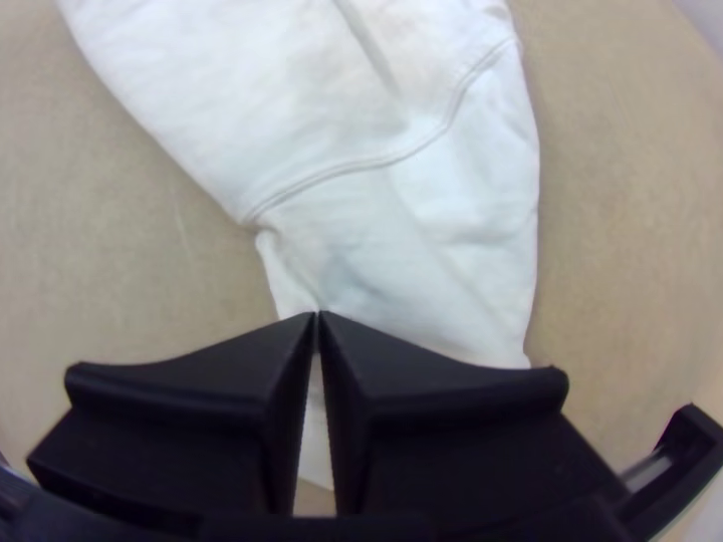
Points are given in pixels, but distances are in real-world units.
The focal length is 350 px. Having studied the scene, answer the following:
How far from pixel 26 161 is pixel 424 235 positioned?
9.01 inches

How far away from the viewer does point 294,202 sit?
0.124 meters

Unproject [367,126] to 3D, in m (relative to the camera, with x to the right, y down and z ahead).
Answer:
(0.003, -0.057, 0.129)

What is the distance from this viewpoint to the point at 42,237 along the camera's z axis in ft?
0.406

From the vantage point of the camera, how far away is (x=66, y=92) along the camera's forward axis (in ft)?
0.429

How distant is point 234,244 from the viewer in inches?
5.17

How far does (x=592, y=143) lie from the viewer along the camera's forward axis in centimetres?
14.7

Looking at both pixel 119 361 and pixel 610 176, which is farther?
pixel 610 176

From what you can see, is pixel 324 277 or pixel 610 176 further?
pixel 610 176

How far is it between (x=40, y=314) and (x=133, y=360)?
67mm

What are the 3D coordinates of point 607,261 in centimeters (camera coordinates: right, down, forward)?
(12.4, 0.0, 14.2)

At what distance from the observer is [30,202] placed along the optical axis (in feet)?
0.408

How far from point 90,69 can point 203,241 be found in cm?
14.5

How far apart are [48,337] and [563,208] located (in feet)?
0.865

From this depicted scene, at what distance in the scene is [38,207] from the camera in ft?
0.409

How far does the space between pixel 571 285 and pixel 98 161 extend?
9.35 inches

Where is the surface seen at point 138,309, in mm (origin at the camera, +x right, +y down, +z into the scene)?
(-95, 19, 126)

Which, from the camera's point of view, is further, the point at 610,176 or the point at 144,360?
the point at 610,176

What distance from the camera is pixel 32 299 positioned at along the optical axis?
0.120 m

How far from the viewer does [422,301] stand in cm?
12.4

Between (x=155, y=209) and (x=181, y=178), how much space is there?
1.8cm
